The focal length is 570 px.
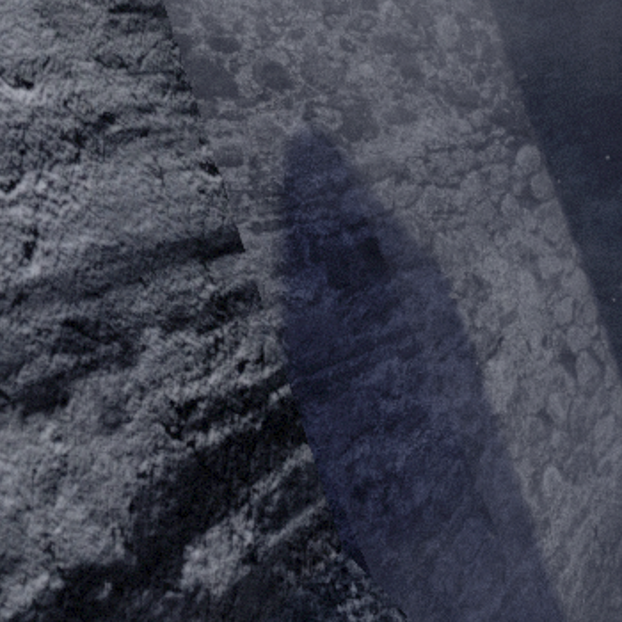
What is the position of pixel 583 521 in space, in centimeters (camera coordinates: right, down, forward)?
(150, 114, 376)

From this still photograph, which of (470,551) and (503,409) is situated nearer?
(470,551)

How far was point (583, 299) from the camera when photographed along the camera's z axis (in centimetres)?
423

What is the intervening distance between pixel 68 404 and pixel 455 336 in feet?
8.69

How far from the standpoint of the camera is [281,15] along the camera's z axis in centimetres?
258

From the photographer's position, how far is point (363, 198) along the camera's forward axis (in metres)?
2.82

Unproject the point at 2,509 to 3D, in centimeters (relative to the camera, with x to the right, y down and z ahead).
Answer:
(-37, 23, 68)

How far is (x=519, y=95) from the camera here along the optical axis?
4101 millimetres

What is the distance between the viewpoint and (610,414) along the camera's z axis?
420 centimetres

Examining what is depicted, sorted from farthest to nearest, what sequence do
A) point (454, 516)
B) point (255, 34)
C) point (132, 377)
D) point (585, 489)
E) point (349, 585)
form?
point (585, 489), point (454, 516), point (255, 34), point (349, 585), point (132, 377)

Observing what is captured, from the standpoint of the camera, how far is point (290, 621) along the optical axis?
3.01 feet

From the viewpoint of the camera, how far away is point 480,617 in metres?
3.00

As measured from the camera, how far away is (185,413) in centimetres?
86

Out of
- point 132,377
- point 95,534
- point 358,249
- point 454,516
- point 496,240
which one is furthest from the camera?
point 496,240

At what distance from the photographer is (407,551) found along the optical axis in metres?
2.73

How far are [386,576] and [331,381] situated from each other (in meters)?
0.81

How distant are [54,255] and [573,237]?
13.7ft

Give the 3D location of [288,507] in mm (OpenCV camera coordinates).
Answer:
(-44, 299, 967)

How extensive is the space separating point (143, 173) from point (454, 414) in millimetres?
2506

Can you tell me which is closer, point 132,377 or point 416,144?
point 132,377

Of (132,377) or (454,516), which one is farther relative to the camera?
(454,516)

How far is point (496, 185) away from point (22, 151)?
339 cm
